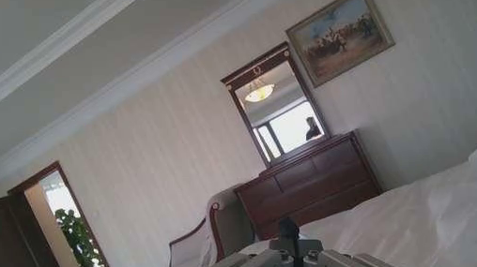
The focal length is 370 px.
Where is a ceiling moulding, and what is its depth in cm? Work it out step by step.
Position in the image: (252, 7)
Opposite edges: (174, 39), (186, 58)
Size in pixels = sqrt((186 - 174)^2 + (58 - 39)^2) = 22 px
Actual size: about 21.1 cm
Depth = focal length * actual size / size in pixels = 370 * 21.1 / 22 = 354.9 cm
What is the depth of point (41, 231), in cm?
457.6
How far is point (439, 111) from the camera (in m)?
3.149
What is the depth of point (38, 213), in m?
4.598
